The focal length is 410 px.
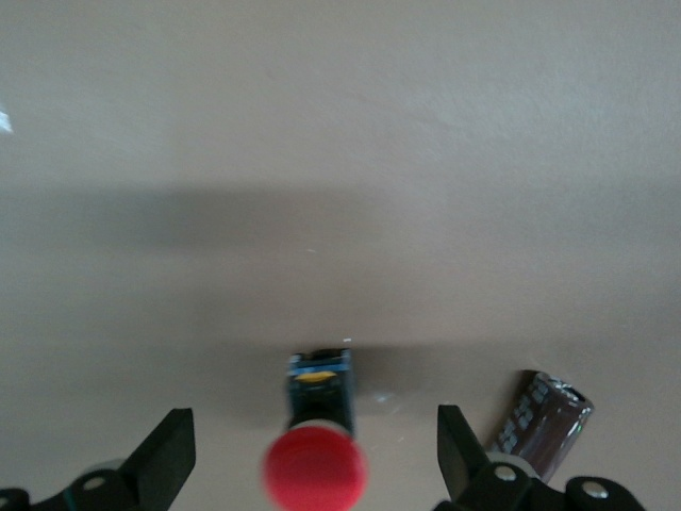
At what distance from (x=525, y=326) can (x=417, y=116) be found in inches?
4.75

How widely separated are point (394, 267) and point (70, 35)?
18.5cm

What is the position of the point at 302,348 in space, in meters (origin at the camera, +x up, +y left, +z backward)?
(-0.047, 0.022, -0.218)

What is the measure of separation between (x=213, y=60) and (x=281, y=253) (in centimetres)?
9.5

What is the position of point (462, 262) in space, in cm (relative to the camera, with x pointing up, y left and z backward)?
(-0.1, -6.0, -20.8)

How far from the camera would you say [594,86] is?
191 millimetres

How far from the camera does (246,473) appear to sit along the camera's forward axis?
23.4cm

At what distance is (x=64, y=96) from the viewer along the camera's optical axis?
0.191 m

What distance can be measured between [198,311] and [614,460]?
246 millimetres

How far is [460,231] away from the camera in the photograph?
0.205 metres

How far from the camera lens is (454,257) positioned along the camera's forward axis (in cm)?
20.8

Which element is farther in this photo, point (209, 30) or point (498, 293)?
point (498, 293)

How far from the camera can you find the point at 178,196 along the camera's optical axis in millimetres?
201

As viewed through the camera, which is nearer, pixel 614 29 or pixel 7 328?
pixel 614 29

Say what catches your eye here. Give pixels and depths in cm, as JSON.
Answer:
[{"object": "red button", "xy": [316, 470], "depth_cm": 14.7}]

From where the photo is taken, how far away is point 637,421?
8.95 inches

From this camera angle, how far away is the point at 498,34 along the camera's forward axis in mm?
186
